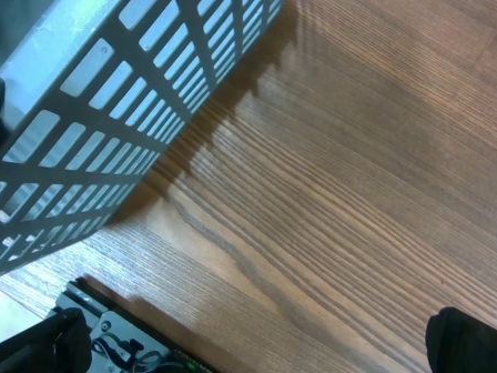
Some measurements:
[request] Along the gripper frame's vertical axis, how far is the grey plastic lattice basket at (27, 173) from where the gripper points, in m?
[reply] That's 0.013 m up, gripper frame.
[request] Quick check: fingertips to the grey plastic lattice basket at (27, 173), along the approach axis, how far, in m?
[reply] 0.077 m ahead.
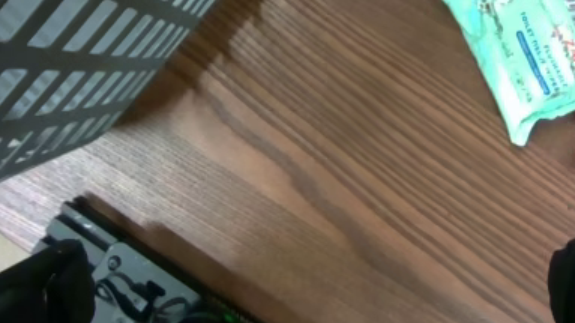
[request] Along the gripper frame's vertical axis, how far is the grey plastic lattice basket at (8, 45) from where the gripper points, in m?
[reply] That's 0.019 m up, gripper frame.
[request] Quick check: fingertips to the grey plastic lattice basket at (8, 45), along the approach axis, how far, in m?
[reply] 0.073 m ahead.
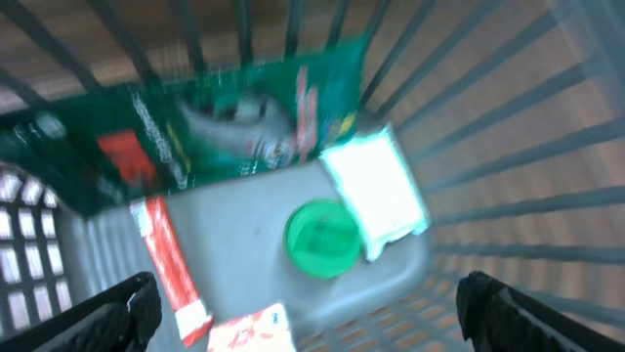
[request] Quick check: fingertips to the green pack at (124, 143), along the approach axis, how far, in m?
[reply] 0.172 m ahead.
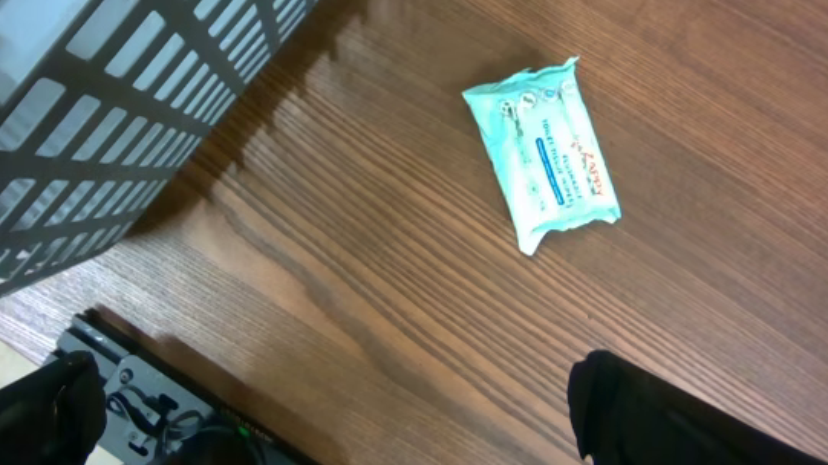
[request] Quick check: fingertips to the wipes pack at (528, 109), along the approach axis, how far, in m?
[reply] 0.269 m ahead.
